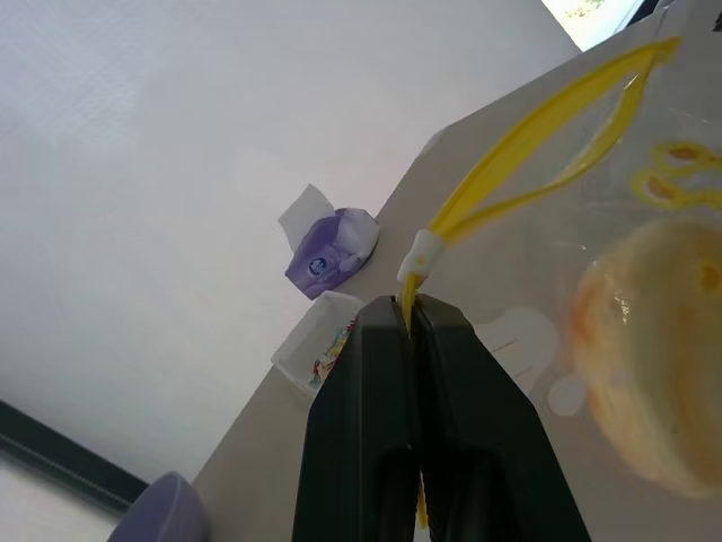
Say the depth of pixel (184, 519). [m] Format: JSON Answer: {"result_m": 0.402}
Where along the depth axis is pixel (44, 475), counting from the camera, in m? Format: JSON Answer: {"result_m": 0.643}
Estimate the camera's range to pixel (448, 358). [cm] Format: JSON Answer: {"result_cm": 6.9}
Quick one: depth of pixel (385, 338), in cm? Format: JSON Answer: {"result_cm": 7.3}
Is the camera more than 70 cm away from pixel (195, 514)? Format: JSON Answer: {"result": false}
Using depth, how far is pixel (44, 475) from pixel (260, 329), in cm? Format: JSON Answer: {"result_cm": 37.9}
